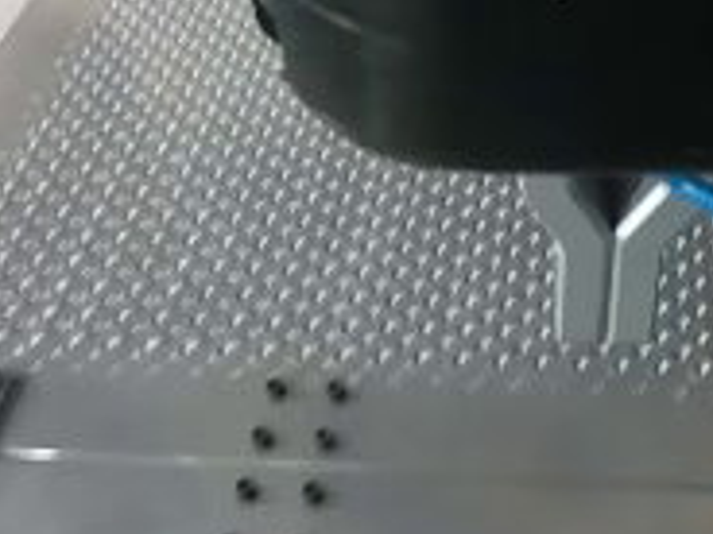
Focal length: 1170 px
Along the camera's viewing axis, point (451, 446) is 0.545 metres out.
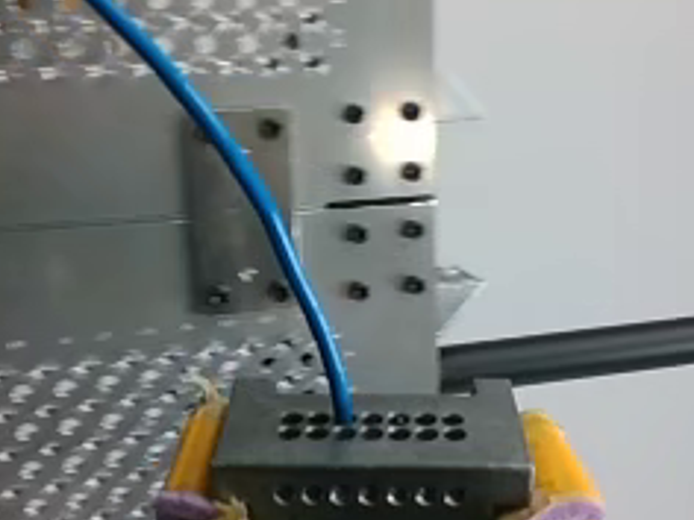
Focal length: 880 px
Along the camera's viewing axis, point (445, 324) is 0.489 metres out.
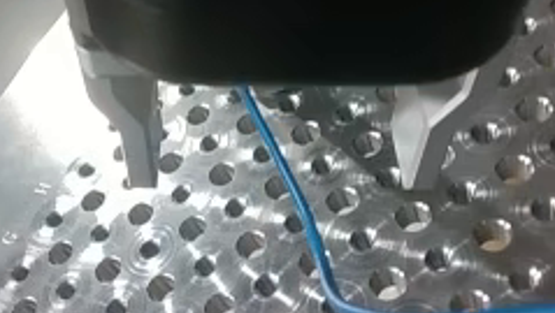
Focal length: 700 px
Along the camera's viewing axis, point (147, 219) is 0.214 metres out.
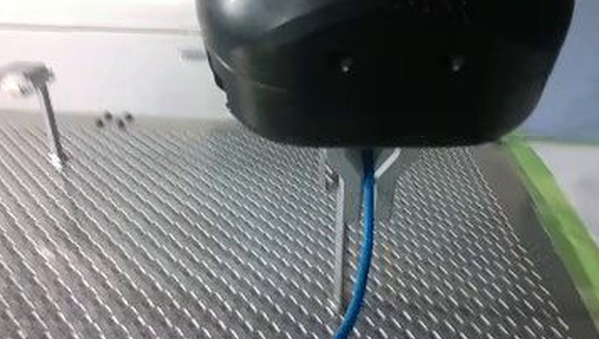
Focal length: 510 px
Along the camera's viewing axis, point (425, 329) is 0.378 metres out.
